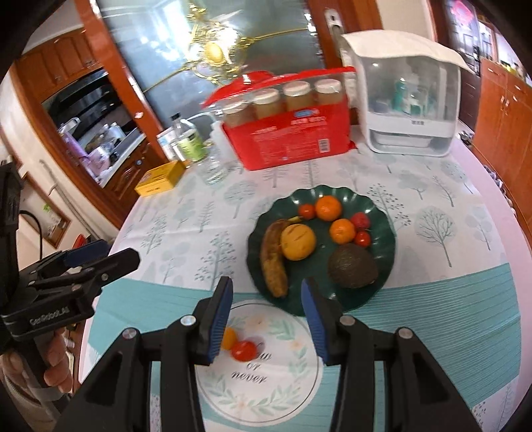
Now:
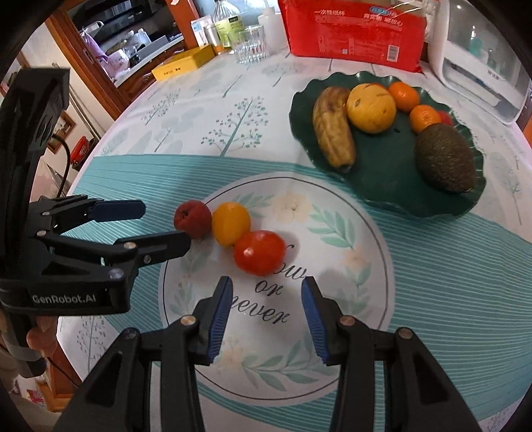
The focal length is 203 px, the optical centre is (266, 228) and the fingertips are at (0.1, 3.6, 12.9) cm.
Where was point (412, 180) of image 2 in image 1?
[329, 286]
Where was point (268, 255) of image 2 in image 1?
[249, 352]
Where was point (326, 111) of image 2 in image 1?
[266, 260]
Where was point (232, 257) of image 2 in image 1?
[230, 355]
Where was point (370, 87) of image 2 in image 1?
[292, 232]
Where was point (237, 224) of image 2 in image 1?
[230, 337]
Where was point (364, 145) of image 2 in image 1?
[297, 269]
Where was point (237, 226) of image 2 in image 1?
[230, 338]
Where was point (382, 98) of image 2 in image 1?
[301, 239]
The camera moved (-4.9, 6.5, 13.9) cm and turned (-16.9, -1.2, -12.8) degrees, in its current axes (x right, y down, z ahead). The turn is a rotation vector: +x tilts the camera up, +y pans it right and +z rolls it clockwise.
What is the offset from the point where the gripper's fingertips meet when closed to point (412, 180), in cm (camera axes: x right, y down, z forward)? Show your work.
Match in image 1: (329, 286)
Lens distortion: too large to triangulate
Depth by eye ≈ 15.1 cm
Right of the camera ≈ 13.7 cm
Down from the camera ≈ -4.6 cm
From the fingertips = (right, down, depth) - fingertips = (13.7, -4.6, 15.1) - (0.1, 3.6, 12.9) = (13.6, -8.2, 2.2) cm
Between the fingers? no
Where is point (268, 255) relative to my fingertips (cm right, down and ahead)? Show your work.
Match in image 1: (249, 352)
Lens distortion: too large to triangulate
Depth by eye ≈ 13.4 cm
Right of the camera = (x - centre x) × depth / focal length = (268 - 266) × 13.4 / 203 = 0.1 cm
Down from the camera = (y - centre y) × depth / focal length = (255 - 228) × 13.4 / 203 = 1.8 cm
From the fingertips = (right, down, depth) - fingertips = (0.1, 1.8, 13.4) - (0.1, 3.6, 12.9) = (0.0, -1.8, 0.5) cm
Between the fingers? maybe
